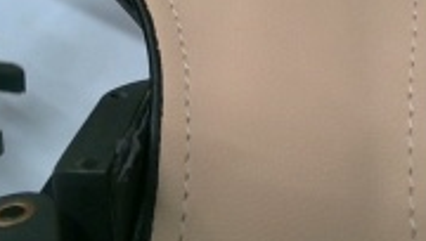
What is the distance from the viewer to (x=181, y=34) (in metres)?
0.08

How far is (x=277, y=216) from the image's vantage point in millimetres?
71

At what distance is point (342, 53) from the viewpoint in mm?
75

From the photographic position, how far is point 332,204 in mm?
71

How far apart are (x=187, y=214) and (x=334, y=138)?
23 millimetres

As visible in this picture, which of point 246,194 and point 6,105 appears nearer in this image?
point 246,194

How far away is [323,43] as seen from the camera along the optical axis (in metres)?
0.07

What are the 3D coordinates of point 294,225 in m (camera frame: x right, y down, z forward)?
(0.011, 0.014, 0.070)

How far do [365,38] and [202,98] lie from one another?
0.03 m

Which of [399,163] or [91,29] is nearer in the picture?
[399,163]

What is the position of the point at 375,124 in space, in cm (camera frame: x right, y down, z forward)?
(2.3, 0.0, 7.3)

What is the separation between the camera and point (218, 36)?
0.08 metres

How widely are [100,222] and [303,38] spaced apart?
39 millimetres

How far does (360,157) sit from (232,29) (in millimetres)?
26

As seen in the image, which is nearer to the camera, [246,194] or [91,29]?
[246,194]

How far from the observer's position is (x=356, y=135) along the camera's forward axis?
7.2cm

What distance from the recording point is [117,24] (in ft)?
1.49
